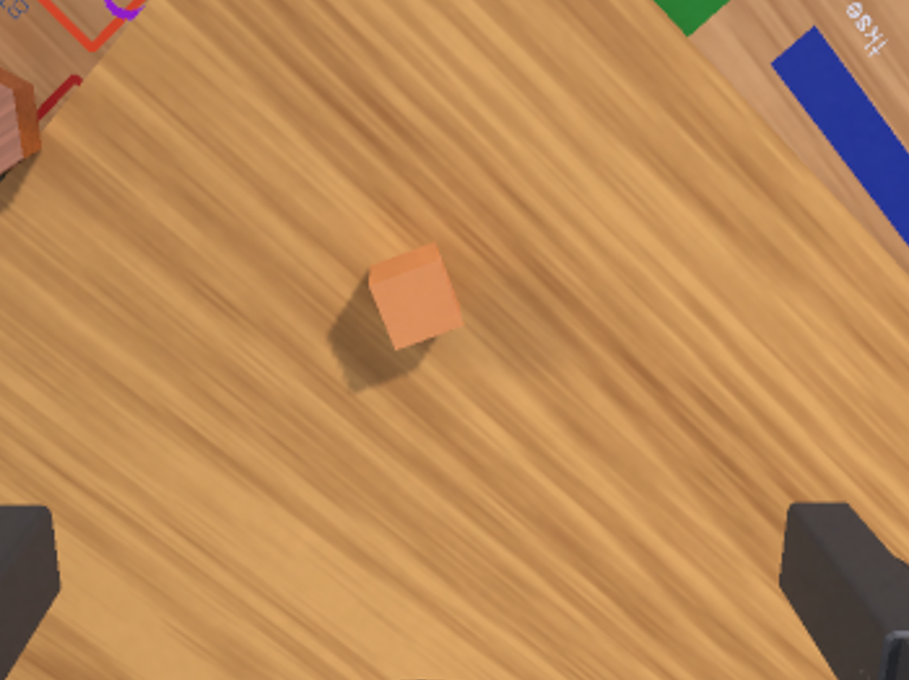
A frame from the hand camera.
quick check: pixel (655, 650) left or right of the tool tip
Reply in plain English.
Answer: Relative to my fingers, pixel (655, 650) is on my right.
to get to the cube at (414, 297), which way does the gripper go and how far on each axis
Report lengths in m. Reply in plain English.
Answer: Reaching the cube at (414, 297) means the fingers travel 0.001 m to the left, 0.007 m up and 0.104 m forward.
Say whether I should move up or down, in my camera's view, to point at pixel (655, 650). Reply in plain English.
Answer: Pointing the TCP at pixel (655, 650) means moving it in the image down.
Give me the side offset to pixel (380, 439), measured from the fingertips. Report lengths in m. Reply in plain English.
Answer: Measured left/right from the fingertips, pixel (380, 439) sits 0.010 m to the left.
